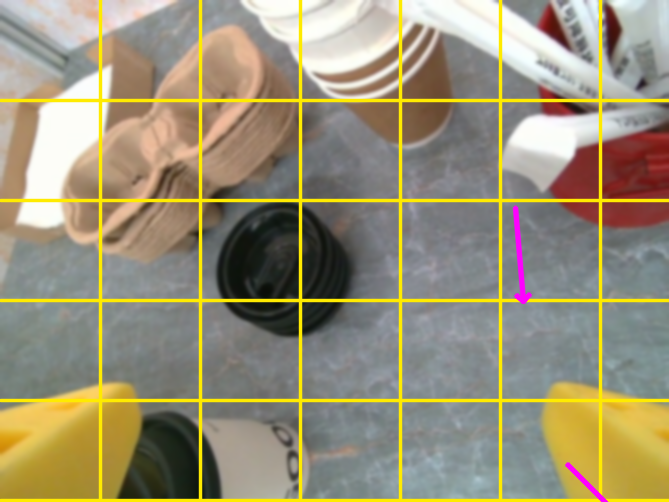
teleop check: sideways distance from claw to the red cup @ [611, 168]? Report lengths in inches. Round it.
5 to the right
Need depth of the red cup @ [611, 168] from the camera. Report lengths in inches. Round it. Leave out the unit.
7
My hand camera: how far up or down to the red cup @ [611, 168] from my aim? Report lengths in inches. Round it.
1 up
